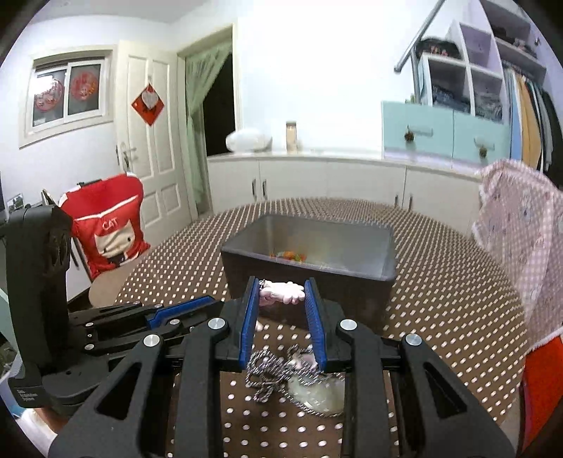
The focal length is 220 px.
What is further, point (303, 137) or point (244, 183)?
point (303, 137)

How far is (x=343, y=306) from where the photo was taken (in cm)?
14.7

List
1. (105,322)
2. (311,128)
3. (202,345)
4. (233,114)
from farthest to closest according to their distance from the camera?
(233,114)
(311,128)
(105,322)
(202,345)

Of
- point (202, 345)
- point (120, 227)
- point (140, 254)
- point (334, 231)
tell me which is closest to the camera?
point (202, 345)

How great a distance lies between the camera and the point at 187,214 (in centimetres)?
224.5

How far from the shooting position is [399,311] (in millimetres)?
178

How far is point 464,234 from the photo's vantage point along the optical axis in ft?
2.49

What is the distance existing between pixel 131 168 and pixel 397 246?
186.6 cm

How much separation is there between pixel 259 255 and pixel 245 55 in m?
1.86

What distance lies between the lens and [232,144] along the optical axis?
4.644ft

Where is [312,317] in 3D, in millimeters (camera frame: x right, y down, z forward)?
(14, 38, 88)

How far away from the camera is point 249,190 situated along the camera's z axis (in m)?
1.22

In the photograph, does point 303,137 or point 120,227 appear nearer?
point 120,227

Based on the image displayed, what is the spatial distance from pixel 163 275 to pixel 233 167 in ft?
3.44

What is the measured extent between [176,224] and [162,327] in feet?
7.26

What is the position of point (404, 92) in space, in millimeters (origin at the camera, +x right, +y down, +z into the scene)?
(760, -853, 984)

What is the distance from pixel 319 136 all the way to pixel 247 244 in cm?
134.6

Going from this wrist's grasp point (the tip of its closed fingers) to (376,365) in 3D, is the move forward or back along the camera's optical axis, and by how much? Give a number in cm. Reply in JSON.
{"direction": "back", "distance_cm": 7.6}

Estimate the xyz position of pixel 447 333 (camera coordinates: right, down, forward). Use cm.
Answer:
(15.3, 9.4, 14.0)

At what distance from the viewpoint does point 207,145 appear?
2.25 m

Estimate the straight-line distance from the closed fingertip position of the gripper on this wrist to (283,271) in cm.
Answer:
2.8

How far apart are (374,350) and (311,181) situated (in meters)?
1.02

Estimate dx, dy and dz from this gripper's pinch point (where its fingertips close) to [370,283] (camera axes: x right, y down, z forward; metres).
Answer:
(0.057, -0.002, 0.002)

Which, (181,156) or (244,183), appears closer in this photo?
(244,183)

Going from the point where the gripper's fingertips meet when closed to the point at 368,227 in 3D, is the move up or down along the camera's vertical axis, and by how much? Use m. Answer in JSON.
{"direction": "up", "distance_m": 0.040}

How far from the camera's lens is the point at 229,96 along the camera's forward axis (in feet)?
6.02

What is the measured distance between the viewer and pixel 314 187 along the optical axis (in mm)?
1039
